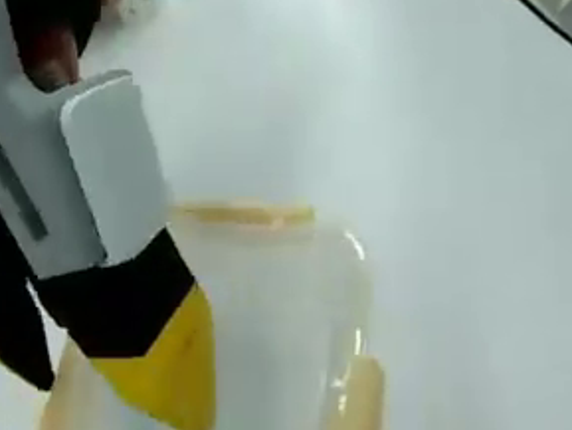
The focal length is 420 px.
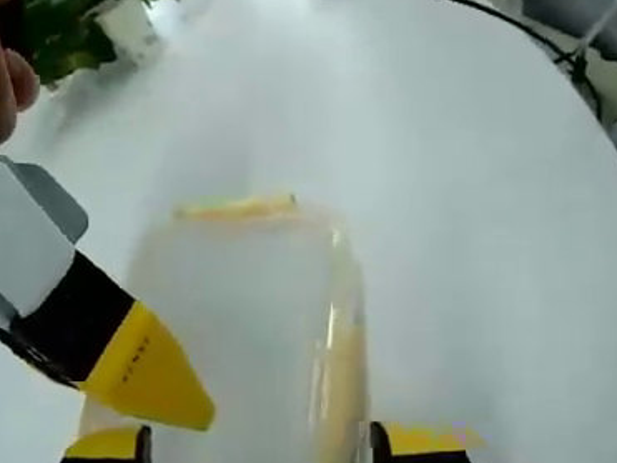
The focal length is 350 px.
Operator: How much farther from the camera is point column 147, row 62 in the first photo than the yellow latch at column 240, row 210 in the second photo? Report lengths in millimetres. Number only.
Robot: 163
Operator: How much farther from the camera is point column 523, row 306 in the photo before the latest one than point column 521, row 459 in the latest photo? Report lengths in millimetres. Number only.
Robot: 66
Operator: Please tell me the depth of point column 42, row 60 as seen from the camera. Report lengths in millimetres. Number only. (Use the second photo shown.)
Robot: 390
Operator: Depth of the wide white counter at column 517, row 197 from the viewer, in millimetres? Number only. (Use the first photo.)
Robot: 235
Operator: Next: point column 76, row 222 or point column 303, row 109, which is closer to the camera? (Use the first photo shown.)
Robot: point column 76, row 222
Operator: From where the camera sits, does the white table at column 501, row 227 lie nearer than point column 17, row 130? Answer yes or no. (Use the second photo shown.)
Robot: yes
